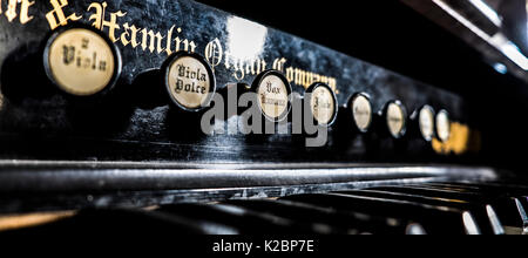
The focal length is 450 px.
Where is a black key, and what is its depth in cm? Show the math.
Position in the image: (327, 217)
Endpoints: (231, 201), (405, 231)
Size in pixels = √((405 − 231)² + (231 − 201)²) = 177 px
Real size ≈ 7.5 cm
Depth = focal length × real size ÷ size in pixels = 450 × 7.5 ÷ 177 = 19.1 cm
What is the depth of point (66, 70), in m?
0.205
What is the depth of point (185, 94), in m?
0.243
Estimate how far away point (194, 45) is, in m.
0.271
